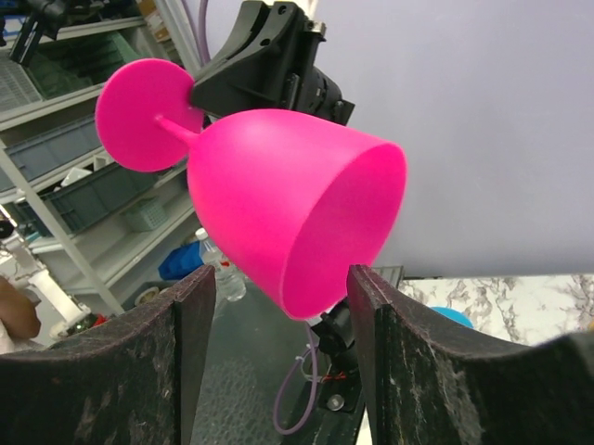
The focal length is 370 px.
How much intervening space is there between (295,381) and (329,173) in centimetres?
67.4

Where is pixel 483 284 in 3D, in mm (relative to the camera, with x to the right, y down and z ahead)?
(381, 124, 750)

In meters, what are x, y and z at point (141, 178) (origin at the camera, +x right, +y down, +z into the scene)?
(-0.922, -0.269, 2.135)

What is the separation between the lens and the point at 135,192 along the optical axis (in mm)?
2097

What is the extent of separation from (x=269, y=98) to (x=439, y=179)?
1.737ft

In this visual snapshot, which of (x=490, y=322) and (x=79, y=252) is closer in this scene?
(x=490, y=322)

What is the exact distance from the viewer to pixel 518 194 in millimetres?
682

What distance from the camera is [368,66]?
0.66 m

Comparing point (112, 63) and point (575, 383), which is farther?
point (112, 63)

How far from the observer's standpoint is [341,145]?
13.2 cm

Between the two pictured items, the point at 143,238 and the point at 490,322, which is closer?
the point at 490,322

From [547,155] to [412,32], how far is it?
12.38 inches

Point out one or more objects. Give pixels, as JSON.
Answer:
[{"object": "pink wine glass", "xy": [288, 209]}]

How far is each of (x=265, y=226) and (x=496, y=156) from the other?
2.171ft

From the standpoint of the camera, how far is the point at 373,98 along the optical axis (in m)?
0.69

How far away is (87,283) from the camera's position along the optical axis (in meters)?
2.02

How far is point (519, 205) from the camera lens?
693 mm

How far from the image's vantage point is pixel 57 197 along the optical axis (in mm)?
1735
